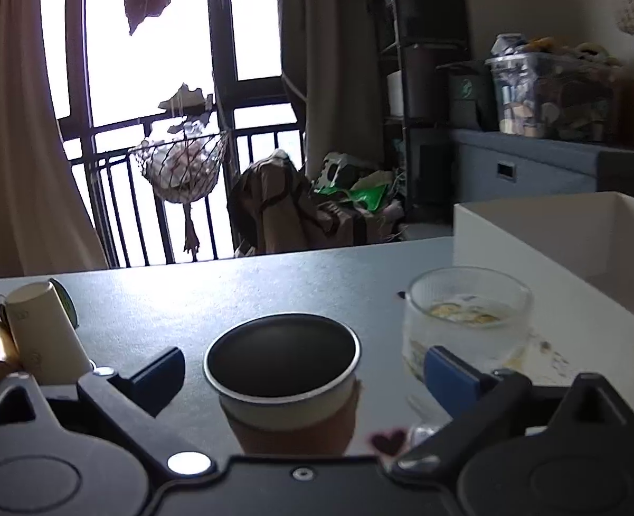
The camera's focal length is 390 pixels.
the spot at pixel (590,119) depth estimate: 31.0 inches
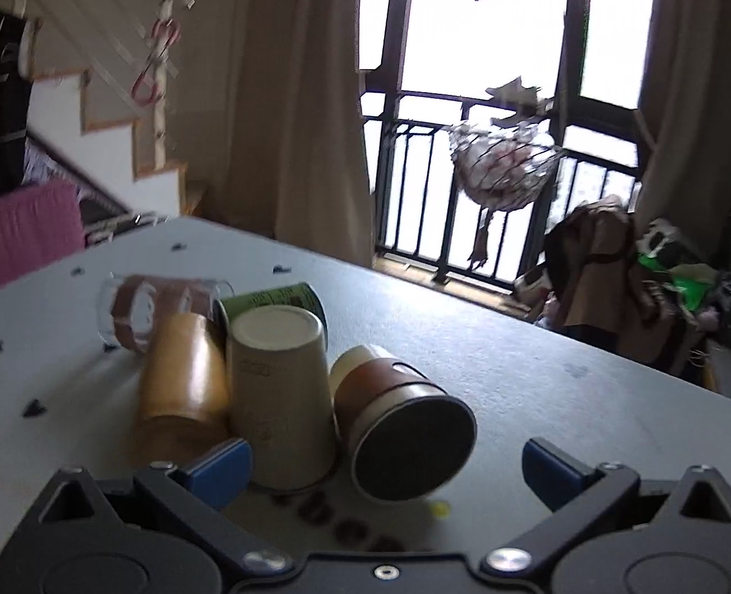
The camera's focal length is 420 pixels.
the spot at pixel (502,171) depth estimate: 44.3 inches
